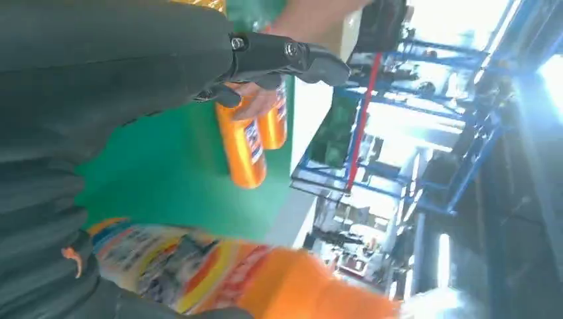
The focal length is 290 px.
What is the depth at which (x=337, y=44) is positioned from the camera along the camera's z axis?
2.737ft

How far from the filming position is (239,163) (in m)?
0.56

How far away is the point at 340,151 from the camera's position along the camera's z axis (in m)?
3.32

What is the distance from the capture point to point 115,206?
371 millimetres

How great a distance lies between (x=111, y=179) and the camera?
355 mm

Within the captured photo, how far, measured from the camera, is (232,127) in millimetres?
513

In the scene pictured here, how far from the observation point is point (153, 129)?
399 millimetres

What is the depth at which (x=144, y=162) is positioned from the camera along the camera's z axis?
15.75 inches

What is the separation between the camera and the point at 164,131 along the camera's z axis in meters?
0.42
